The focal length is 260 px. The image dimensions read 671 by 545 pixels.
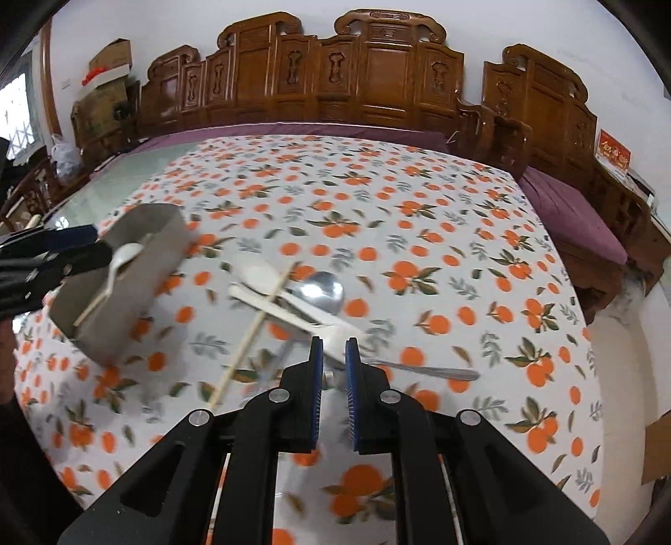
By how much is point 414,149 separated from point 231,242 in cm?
47.2

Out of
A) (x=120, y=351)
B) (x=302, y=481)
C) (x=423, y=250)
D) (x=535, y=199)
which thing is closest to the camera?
(x=302, y=481)

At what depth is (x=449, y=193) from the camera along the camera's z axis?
388 mm

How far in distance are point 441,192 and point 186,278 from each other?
1.307 ft

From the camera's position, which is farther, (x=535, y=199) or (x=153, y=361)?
(x=535, y=199)

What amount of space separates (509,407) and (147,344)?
34.0 centimetres

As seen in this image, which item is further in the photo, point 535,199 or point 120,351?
point 535,199

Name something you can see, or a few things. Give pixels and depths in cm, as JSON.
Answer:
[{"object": "carved wooden bench", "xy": [377, 84], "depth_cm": 92.1}, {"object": "metal spoon", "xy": [323, 289], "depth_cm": 22.4}]

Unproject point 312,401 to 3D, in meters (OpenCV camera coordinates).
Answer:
(-0.007, 0.039, 0.079)

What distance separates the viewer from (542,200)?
580mm

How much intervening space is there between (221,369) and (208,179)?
389 millimetres

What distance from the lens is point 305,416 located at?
73 mm

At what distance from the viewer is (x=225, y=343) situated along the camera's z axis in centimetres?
21.0

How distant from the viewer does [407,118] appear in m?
0.972

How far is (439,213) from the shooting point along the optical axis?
34.4 cm

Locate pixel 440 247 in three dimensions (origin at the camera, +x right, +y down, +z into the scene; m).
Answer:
(0.129, -0.043, 0.294)

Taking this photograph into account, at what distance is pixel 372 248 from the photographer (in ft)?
0.953

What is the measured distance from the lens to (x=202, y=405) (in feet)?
0.562
